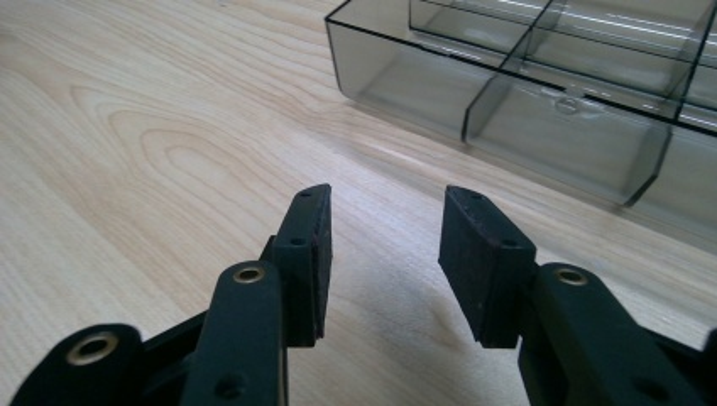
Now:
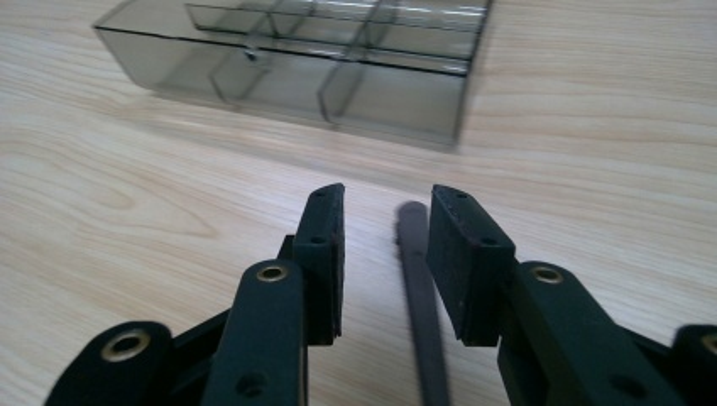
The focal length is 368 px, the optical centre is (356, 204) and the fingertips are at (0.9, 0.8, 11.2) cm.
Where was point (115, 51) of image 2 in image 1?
[334, 49]
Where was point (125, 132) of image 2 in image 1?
[319, 150]
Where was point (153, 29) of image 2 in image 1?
[374, 26]
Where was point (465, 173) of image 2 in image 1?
out of view
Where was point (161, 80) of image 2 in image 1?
[362, 88]
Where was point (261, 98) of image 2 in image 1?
[500, 141]
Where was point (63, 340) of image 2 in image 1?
out of view
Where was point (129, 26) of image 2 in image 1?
[357, 21]
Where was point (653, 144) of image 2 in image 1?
out of view
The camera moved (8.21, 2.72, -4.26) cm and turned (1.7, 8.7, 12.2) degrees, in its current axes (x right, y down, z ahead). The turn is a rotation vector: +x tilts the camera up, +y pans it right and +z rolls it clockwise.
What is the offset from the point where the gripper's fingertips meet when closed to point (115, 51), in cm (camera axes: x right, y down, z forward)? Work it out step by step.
In image 1: (334, 49)
Lens distortion: small
With the camera's turn undone = (334, 49) rotated by (-1.7, -8.7, -12.2) degrees = (246, 72)
Disparity in x = 246 - 115 = 131 px
Pixels from centre = 246 - 356 = -110 px
Depth = (focal length * move right - pixels from centre * move ahead) / disparity = (368 * 8.21 - (-110) * (-4.26)) / 131 = (3021.28 - 468.6) / 131 = 2552.68 / 131 = 19.5 cm
Right of the camera: about -12.9 cm
Down from the camera: about -8.2 cm
From the fingertips = (right, down, depth) - fingertips = (-12.9, -8.2, 19.5) - (0.9, 0.8, 11.2) = (-13.8, -9.0, 8.3) cm
Between the fingers? no
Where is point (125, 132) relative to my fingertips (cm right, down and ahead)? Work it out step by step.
In image 1: (319, 150)
Lens distortion: small
With the camera's turn undone = (319, 150) rotated by (-1.7, -8.7, -12.2) degrees = (252, 175)
Disparity in x = 252 - 125 = 127 px
Pixels from centre = 252 - 356 = -104 px
Depth = (focal length * move right - pixels from centre * move ahead) / disparity = (368 * 8.21 - (-104) * (-4.26)) / 127 = (3021.28 - 443.04) / 127 = 2578.24 / 127 = 20.3 cm
Right of the camera: about -12.9 cm
Down from the camera: about -4.0 cm
From the fingertips = (right, down, depth) - fingertips = (-12.9, -4.0, 20.3) - (0.9, 0.8, 11.2) = (-13.8, -4.8, 9.1) cm
Between the fingers? no
